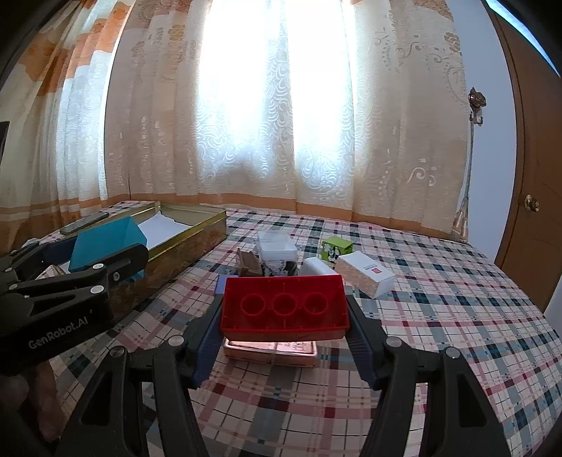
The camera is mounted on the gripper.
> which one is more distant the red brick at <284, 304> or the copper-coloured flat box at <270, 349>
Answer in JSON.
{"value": "copper-coloured flat box"}
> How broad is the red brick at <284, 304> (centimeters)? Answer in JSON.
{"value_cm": 3.4}
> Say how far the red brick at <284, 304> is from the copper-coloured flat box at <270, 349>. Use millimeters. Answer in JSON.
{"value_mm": 69}
